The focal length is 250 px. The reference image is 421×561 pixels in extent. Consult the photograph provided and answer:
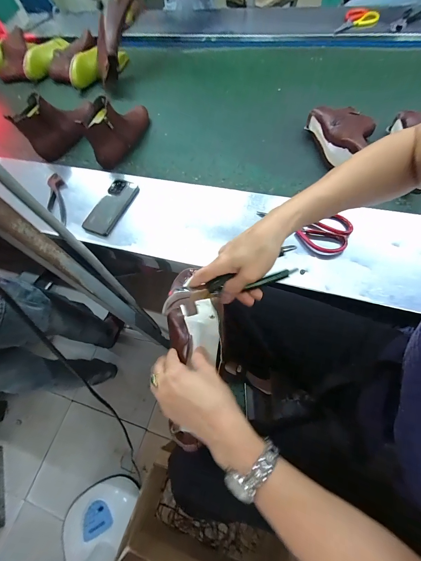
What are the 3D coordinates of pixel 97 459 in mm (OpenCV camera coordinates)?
(-543, 863, 1221)

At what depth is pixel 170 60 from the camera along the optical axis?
1.026 m

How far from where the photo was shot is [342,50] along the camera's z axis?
0.897 meters

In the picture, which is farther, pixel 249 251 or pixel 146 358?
pixel 146 358

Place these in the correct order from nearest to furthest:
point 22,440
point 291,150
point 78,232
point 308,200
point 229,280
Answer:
point 308,200, point 229,280, point 78,232, point 291,150, point 22,440

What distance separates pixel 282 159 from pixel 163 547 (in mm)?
1290

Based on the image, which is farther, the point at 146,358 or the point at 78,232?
the point at 146,358

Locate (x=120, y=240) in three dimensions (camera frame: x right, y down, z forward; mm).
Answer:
(-219, -97, 617)

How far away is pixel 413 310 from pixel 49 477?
1.531 m

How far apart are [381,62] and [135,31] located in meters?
0.983

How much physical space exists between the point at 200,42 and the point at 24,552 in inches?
81.98

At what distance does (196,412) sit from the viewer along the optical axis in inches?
10.06

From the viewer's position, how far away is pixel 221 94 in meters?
0.903

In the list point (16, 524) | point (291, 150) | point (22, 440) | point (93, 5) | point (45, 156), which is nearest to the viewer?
point (291, 150)

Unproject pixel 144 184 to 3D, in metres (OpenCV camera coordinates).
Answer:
(-0.181, -0.265, 0.697)

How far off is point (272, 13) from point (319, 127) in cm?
75.3

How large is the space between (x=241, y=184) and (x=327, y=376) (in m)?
0.515

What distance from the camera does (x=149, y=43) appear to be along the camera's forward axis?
1.071m

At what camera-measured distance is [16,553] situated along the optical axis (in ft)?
3.075

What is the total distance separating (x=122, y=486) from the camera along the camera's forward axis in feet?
3.465

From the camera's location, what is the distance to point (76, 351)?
120.4 centimetres

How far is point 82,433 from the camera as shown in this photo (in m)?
1.266

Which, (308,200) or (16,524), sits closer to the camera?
(308,200)
